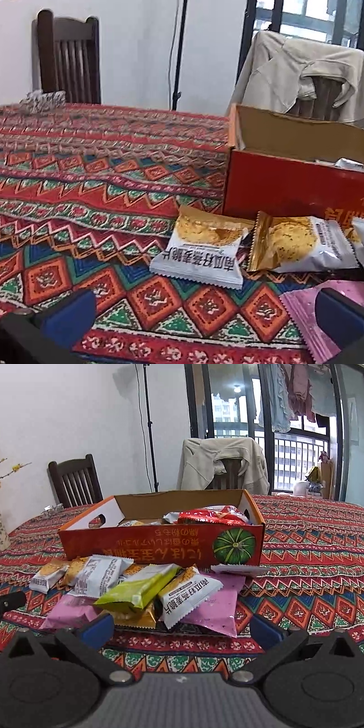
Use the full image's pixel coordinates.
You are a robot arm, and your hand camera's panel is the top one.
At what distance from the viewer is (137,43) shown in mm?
1756

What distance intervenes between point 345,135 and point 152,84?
1572mm

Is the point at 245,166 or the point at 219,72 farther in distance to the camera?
the point at 219,72

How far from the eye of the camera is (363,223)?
0.221 m

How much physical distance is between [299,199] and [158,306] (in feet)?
0.481

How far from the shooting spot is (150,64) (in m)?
1.860

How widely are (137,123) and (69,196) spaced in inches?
12.09

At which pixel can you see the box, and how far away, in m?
(302, 194), 0.270 m

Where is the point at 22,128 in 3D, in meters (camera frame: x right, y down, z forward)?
(-0.268, -0.092, 0.532)

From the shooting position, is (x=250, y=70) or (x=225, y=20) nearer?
(x=250, y=70)

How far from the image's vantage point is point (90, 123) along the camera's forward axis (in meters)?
0.578

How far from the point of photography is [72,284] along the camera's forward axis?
8.27 inches

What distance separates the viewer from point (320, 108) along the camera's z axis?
1182 mm

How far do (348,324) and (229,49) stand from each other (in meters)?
1.924

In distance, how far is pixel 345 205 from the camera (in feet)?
0.875

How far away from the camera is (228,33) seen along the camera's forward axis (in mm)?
1798

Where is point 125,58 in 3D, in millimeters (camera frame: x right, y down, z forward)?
(-281, -603, 1596)

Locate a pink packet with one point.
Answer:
(306, 314)

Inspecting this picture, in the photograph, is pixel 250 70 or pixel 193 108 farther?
pixel 193 108
